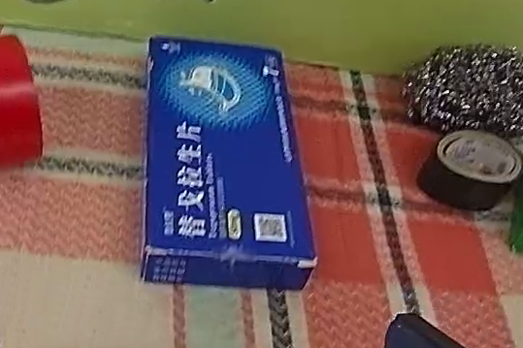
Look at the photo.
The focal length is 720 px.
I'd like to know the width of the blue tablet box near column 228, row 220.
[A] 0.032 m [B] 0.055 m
B

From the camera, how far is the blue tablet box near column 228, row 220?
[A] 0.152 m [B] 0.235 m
B

